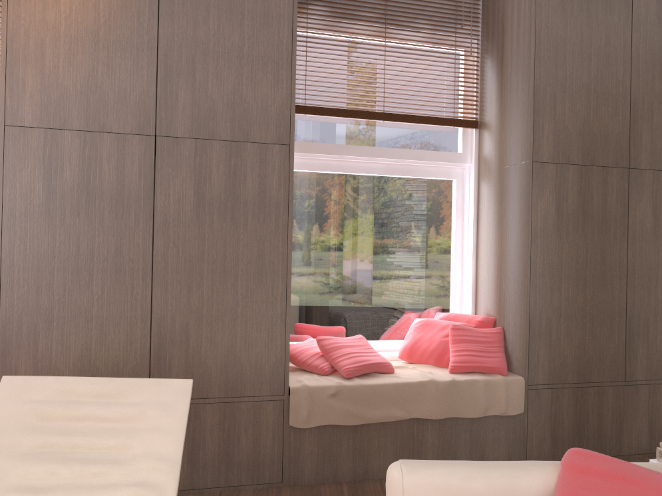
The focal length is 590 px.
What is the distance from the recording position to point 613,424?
3631mm

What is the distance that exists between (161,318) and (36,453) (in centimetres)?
99

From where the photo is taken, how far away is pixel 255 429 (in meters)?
3.06

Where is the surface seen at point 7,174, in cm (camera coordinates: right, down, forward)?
(-151, -34, 276)

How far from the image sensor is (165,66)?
9.66ft

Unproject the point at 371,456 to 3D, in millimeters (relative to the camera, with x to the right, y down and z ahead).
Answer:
(222, 1139, 3223)

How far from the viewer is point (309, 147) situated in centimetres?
379

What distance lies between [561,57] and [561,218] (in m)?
0.96

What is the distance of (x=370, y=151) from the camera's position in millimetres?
3897

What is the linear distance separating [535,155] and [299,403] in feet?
6.47

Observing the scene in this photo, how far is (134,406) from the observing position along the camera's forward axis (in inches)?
83.6

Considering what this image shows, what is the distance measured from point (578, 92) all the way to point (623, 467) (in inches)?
111

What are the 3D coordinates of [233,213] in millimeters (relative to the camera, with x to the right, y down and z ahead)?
(-499, -179, 3030)

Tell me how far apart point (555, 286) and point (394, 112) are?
1522 mm

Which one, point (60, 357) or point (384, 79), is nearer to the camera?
point (60, 357)

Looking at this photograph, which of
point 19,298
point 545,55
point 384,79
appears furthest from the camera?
point 384,79

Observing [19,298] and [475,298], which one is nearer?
[19,298]

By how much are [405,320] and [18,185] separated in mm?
2486

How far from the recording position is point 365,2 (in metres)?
3.82

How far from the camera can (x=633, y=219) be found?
367 cm

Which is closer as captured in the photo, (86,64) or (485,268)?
(86,64)

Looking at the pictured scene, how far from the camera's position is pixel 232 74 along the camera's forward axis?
3028 mm

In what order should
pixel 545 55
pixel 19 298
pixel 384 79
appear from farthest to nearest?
pixel 384 79 > pixel 545 55 > pixel 19 298
